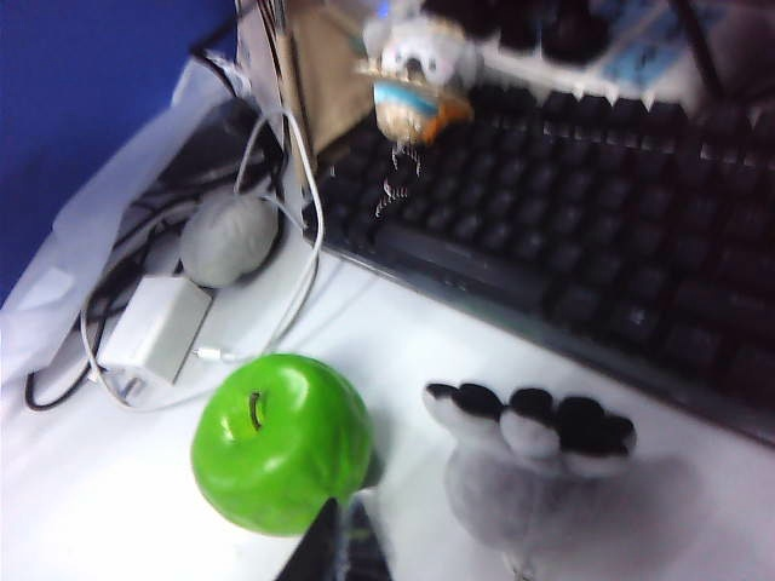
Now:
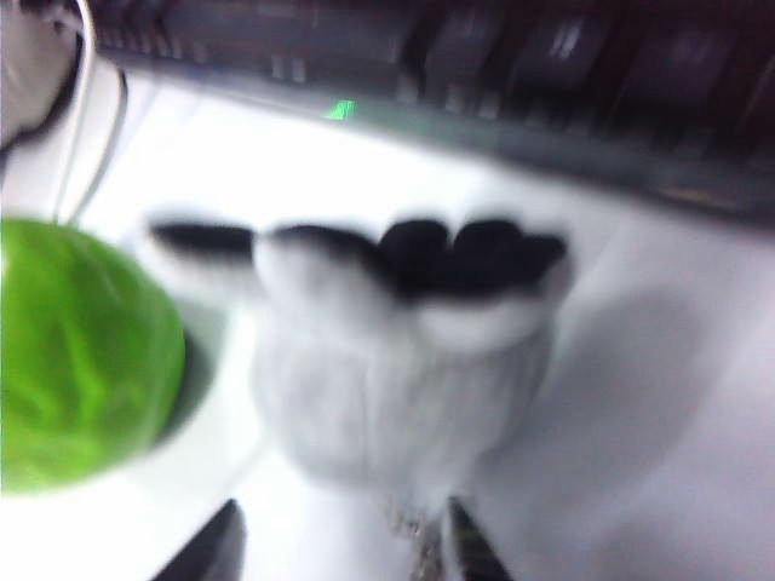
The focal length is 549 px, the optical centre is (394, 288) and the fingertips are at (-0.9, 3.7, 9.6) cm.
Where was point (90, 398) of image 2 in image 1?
[342, 473]
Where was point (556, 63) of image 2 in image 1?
[629, 325]
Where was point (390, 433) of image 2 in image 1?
[544, 516]
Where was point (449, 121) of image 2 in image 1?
[561, 338]
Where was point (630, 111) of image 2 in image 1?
[668, 360]
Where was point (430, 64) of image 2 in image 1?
[558, 309]
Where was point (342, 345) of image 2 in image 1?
[529, 466]
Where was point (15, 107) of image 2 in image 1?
[245, 262]
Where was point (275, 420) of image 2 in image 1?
[474, 500]
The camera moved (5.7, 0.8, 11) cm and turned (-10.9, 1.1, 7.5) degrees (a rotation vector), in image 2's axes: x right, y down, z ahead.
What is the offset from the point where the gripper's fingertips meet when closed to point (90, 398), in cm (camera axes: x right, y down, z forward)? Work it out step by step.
Match in image 1: (342, 473)
Lens distortion: small
Without the rotation = (342, 473) rotated by (10.9, -1.1, -7.5) degrees = (351, 368)
Parallax in x = 351 - 90 = 261 px
Pixels from centre = 351 - 394 = -43 px
Depth = (focal length × move right - pixels from centre × move ahead) / parallax = (549 × 5.7 - (-43) × 11) / 261 = (3129.3 - (-473)) / 261 = 3602.3 / 261 = 13.8 cm
Right of the camera = (x - centre x) × depth / focal length = (90 - 394) × 13.8 / 549 = -7.6 cm
Down from the camera = (y - centre y) × depth / focal length = (398 - 288) × 13.8 / 549 = 2.8 cm
Offset = (right, down, depth) - fingertips = (-7.6, 2.8, 13.8) - (-0.9, 3.7, 9.6) = (-6.7, -0.9, 4.2) cm
Between the fingers? no
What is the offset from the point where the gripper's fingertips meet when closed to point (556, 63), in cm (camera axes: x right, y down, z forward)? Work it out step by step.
Match in image 1: (629, 325)
Lens distortion: small
Without the rotation = (629, 325) rotated by (10.9, -1.1, -7.5) degrees = (615, 190)
Parallax in y = 190 - 63 = 127 px
Pixels from centre = 190 - 288 = -98 px
Depth = (focal length × move down - pixels from centre × move ahead) / parallax = (549 × 0.8 - (-98) × 11) / 127 = (439.2 - (-1078)) / 127 = 1517.2 / 127 = 11.9 cm
Right of the camera = (x - centre x) × depth / focal length = (556 - 394) × 11.9 / 549 = 3.5 cm
Down from the camera = (y - centre y) × depth / focal length = (63 - 288) × 11.9 / 549 = -4.9 cm
Offset = (right, down, depth) - fingertips = (3.5, -4.9, 11.9) - (-0.9, 3.7, 9.6) = (4.4, -8.6, 2.3) cm
Between the fingers? no
